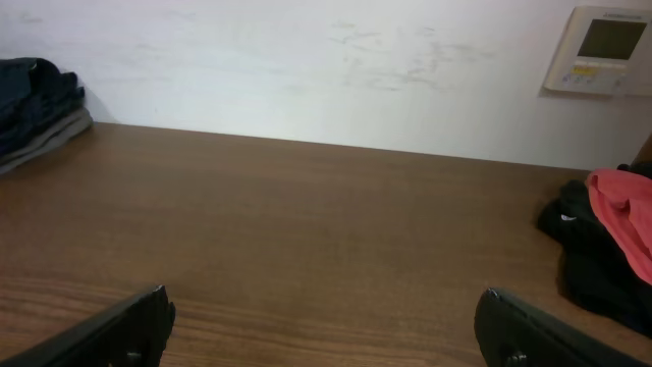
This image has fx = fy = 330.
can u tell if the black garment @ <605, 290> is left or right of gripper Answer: Right
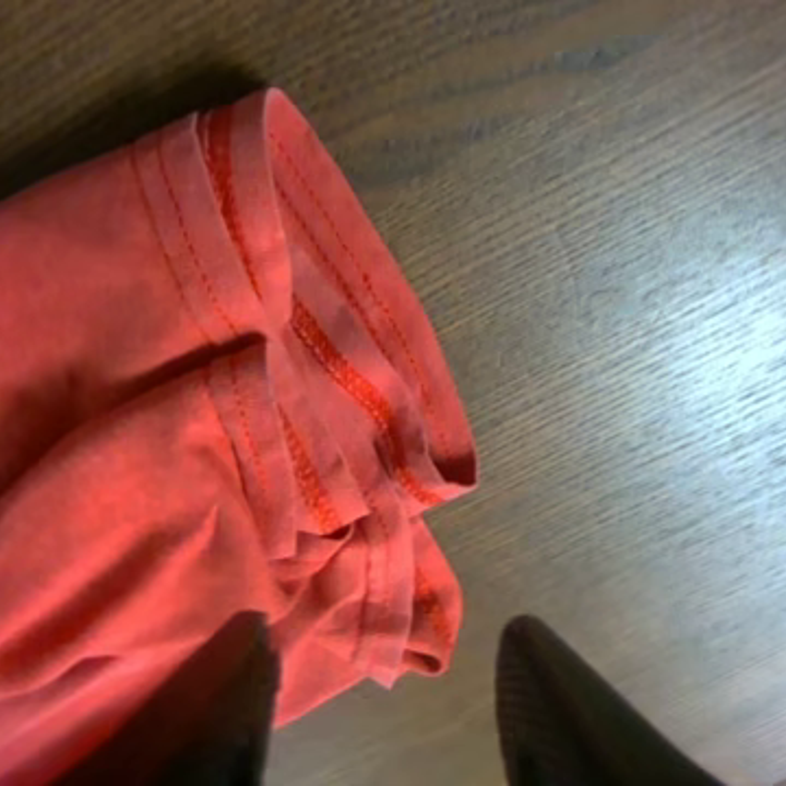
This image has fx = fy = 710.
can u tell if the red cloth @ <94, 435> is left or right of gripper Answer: Left
